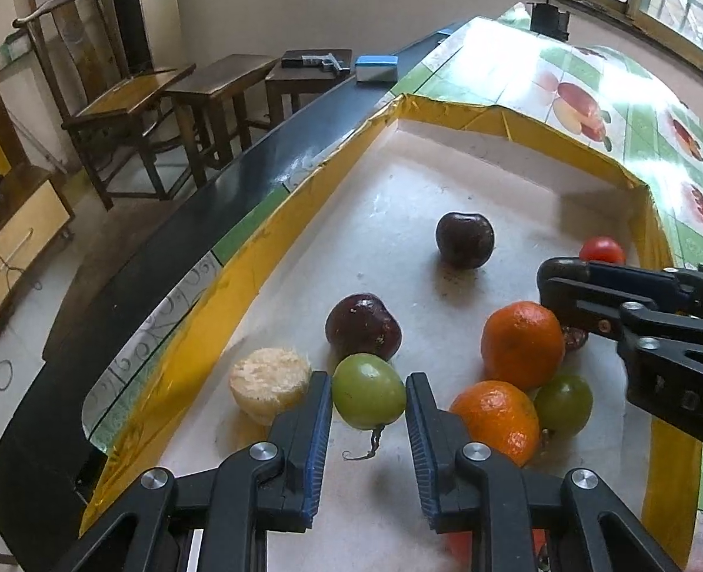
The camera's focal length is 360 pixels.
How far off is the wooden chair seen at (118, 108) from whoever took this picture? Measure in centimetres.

94.8cm

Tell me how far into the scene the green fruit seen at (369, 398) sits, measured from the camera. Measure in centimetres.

11.0cm

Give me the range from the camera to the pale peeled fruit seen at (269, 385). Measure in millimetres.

115mm

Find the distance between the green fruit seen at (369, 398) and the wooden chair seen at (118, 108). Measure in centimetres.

133.3cm

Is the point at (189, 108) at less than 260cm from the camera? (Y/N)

Y

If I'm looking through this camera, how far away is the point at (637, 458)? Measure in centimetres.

11.4cm

